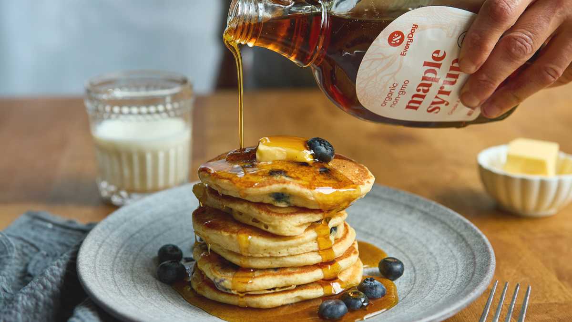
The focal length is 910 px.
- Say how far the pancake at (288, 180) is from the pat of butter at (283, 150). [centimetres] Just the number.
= 3.3
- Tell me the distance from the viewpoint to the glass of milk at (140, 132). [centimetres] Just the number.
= 74.2
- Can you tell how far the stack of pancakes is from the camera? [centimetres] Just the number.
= 52.8
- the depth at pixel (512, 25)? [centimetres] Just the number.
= 55.7
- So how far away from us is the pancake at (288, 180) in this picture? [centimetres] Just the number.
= 52.4
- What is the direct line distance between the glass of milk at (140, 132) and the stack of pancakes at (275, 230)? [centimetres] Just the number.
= 25.0
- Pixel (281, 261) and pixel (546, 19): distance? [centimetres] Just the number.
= 21.8
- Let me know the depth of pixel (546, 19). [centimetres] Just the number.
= 55.8
